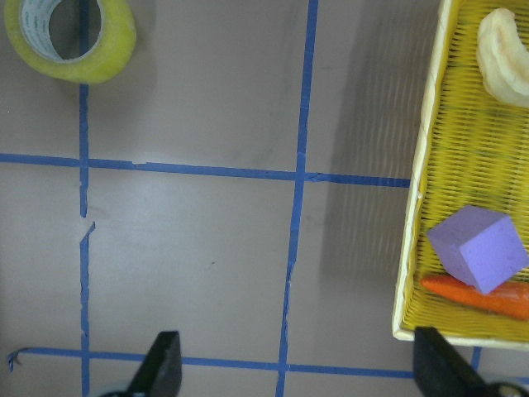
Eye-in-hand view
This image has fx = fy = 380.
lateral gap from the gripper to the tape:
Left: 9.7 in.
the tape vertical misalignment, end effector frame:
Up: 8.3 in.
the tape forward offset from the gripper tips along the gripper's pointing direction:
9.0 in.
